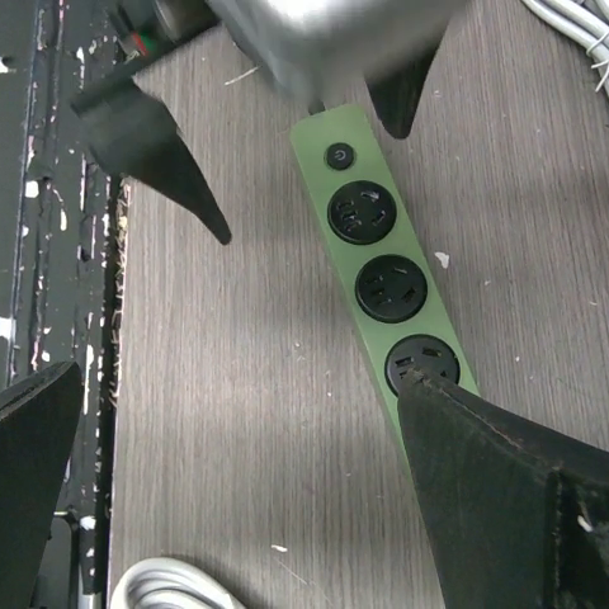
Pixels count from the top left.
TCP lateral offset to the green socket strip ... Right 6.9 cm
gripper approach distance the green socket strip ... 13.4 cm
